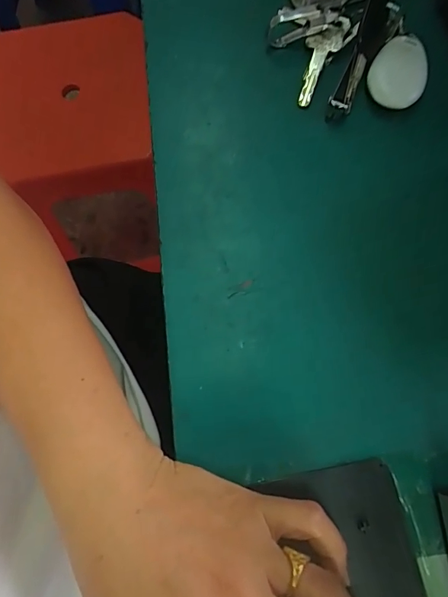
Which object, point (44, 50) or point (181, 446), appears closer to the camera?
point (181, 446)

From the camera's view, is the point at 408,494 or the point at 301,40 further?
the point at 301,40

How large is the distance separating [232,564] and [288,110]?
26.8 cm

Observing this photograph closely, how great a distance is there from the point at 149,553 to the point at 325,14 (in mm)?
327

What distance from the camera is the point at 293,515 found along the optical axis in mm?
207

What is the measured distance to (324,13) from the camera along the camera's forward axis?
27.7cm

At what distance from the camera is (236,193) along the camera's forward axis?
0.28m

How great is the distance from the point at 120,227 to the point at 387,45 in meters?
0.93

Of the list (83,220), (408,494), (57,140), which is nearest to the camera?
(408,494)

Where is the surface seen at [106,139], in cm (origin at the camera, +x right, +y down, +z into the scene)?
(-19.0, -25.9, 68.7)

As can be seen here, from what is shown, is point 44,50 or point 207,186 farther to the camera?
point 44,50

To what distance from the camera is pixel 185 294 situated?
0.850 ft

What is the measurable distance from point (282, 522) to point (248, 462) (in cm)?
3.8

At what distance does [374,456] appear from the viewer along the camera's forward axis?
0.773 ft

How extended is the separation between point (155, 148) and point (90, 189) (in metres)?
0.42

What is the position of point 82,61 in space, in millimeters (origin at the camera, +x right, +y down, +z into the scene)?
(-195, -326, 582)

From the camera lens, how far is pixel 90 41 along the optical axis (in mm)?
579

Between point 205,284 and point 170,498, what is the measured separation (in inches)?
4.73

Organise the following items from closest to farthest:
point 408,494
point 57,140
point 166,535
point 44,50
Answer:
point 166,535, point 408,494, point 44,50, point 57,140

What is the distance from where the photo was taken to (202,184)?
0.901 ft

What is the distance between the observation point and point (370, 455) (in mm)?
236

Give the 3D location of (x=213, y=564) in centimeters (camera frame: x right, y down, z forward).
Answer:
(-0.5, 11.7, 18.5)

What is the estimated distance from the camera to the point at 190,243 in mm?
265
